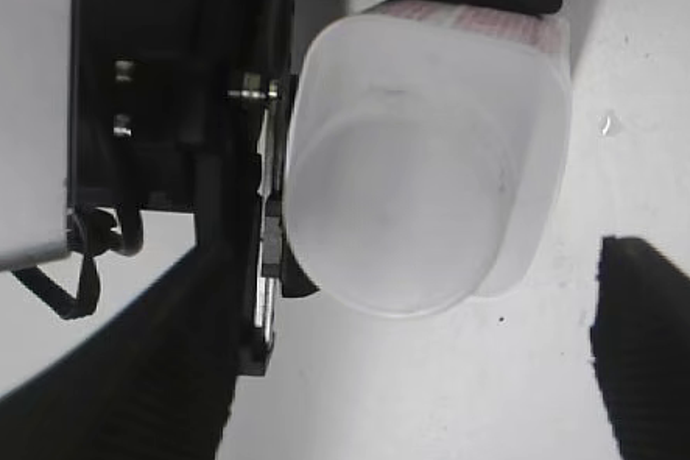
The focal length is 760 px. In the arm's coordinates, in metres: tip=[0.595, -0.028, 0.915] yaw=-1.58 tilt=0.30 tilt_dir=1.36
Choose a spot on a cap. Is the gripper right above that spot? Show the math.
Cap: pixel (399, 201)
Going straight down, the gripper lands at: (434, 265)
Error right in the image: about -0.007 m
Error up in the image: about 0.010 m
Image right, in the arm's axes = (cos(yaw), sin(yaw)) = (cos(-1.58), sin(-1.58)) = (-0.009, -1.000)
Image up, in the arm's axes = (-sin(yaw), cos(yaw)) = (1.000, -0.009)
Move = error right * image right + error up * image up = -0.007 * (-0.009, -1.000) + 0.010 * (1.000, -0.009) = (0.010, 0.007) m
New position = tip + move = (0.595, -0.028) + (0.010, 0.007) = (0.605, -0.021) m
Distance to move = sqrt(0.010^2 + 0.007^2) = 0.012 m
Lined up (within 0.02 m)? 0.012 < 0.02, so yes
